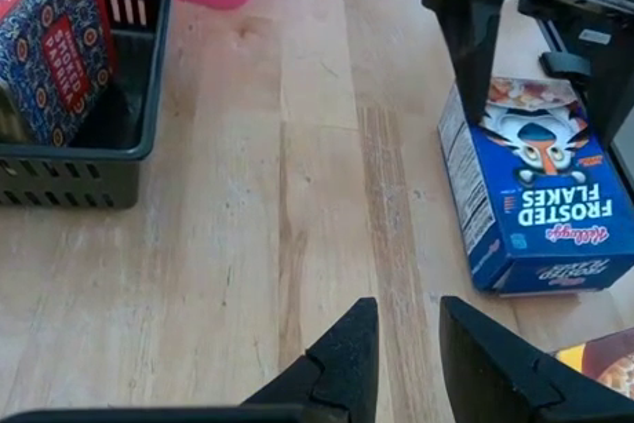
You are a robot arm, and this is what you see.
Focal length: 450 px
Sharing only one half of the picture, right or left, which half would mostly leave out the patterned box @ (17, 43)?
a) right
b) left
a)
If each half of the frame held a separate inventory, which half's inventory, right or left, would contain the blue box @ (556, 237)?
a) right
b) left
a)
